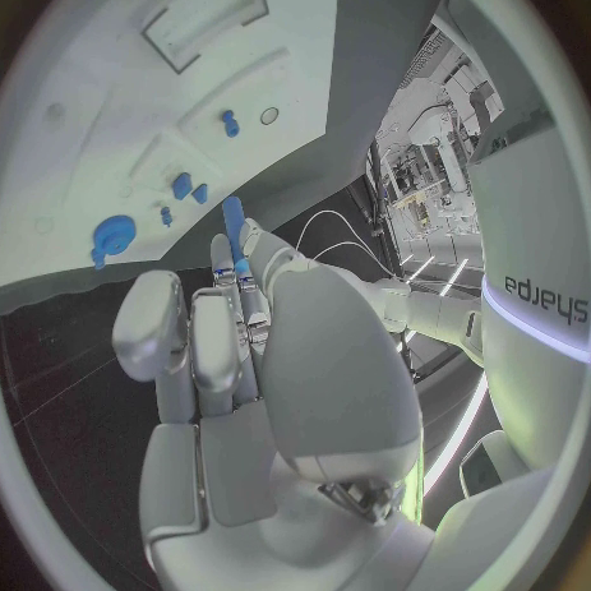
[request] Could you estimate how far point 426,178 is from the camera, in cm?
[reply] 233.1 cm.
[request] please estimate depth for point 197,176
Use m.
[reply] 0.179 m.
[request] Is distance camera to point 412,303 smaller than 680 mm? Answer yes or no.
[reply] Yes.
